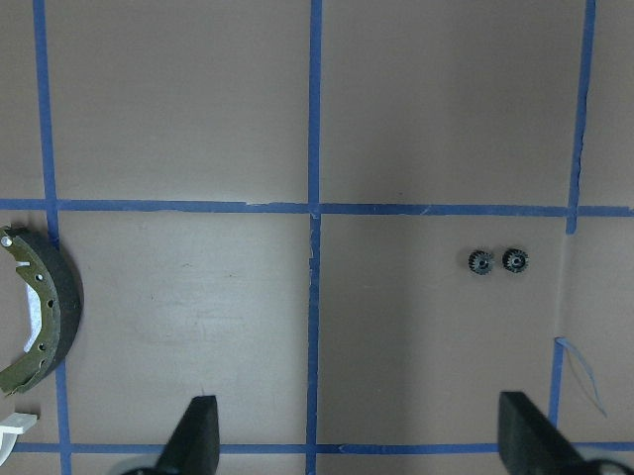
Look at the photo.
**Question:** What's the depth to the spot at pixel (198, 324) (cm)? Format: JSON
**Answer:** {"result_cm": 44}

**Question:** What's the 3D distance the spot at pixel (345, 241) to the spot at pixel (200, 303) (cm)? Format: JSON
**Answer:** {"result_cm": 15}

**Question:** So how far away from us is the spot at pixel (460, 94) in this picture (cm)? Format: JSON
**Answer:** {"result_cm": 41}

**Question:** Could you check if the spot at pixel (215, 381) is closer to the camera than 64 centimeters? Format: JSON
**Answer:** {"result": true}

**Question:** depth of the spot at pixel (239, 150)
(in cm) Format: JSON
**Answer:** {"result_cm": 42}

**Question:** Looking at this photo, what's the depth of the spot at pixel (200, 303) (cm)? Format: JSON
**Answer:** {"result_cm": 43}

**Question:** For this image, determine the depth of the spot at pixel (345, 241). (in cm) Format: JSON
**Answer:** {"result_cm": 43}

